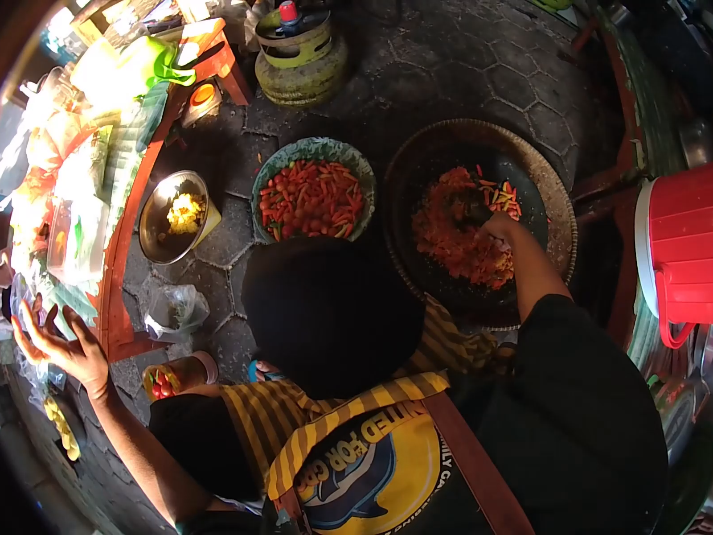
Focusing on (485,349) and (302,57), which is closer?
(485,349)

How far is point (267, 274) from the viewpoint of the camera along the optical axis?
1.017 ft

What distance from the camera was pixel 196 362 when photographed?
61.4 cm

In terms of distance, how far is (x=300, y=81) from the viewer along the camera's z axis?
1.743 ft

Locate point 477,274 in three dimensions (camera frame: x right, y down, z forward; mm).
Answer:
(284, 16, 601)

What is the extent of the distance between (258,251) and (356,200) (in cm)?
37.8

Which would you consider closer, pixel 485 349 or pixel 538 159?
pixel 485 349

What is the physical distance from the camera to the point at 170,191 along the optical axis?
62.8 cm

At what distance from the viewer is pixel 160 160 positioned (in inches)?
27.74

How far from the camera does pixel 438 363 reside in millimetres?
305

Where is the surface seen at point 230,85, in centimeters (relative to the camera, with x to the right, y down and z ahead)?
(-38.1, -52.1, 60.3)

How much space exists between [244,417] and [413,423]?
0.818 ft

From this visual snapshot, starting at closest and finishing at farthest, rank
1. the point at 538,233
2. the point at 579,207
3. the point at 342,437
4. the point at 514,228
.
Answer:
the point at 342,437, the point at 514,228, the point at 538,233, the point at 579,207

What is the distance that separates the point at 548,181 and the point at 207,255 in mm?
1024

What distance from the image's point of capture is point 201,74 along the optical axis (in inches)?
17.41

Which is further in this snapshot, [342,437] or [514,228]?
[514,228]

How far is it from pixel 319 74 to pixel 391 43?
398 mm

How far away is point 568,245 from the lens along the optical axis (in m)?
0.62

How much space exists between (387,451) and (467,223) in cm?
57.1

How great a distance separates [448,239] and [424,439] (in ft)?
1.64

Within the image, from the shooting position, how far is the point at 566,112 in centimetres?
67.6

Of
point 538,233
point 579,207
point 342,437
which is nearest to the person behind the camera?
point 342,437

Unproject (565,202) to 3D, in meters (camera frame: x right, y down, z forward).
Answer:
(0.619, -0.201, 0.628)
